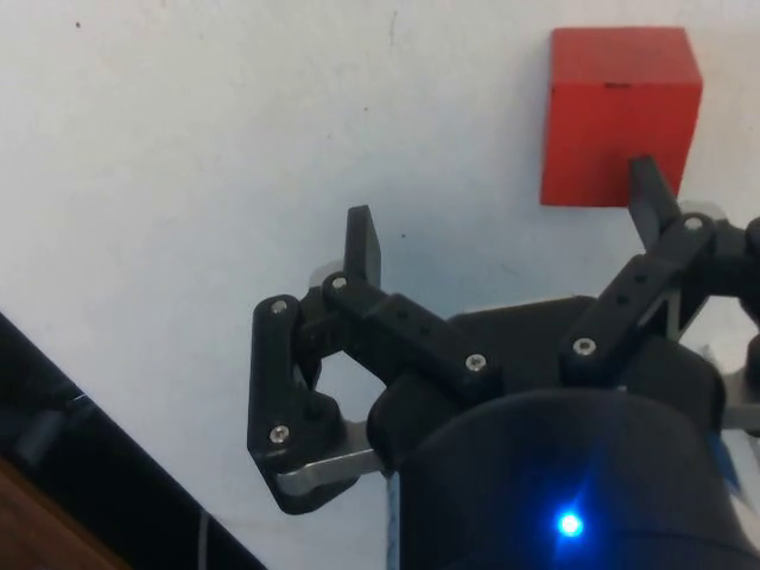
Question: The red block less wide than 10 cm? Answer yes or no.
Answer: yes

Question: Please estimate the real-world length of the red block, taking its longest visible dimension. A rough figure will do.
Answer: 7 cm

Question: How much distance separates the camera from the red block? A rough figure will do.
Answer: 24 cm

